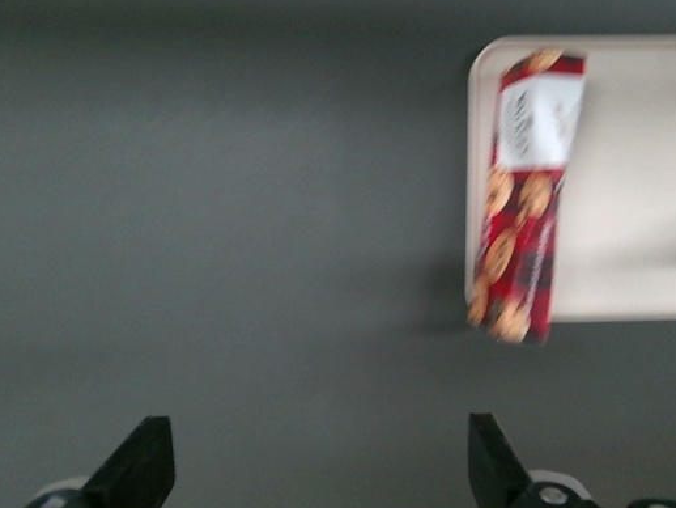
### In this picture, how far from the camera is the spot at pixel (664, 84)? Reply in plain English.
In this image, the depth of the spot at pixel (664, 84) is roughly 47.7 cm.

### Between the box at (528, 200) and the spot at pixel (46, 269), what's the distance? Reply in plain English.
The direct distance between the box at (528, 200) and the spot at pixel (46, 269) works out to 46.7 cm.

### Please compare the box at (528, 200) and the spot at pixel (224, 410) and say which is nearer to the camera. Reply in plain English.
Comparing how far the box at (528, 200) and the spot at pixel (224, 410) are from the camera, the nearer is the box at (528, 200).

### Along the viewing direction, how far away is the spot at pixel (566, 8)? Reply in plain English.
The spot at pixel (566, 8) lies at roughly 47.0 cm from the camera.

### So how far away from us is the spot at pixel (436, 337) in this picture? Reply in plain English.
The distance from the camera to the spot at pixel (436, 337) is 51.8 cm.

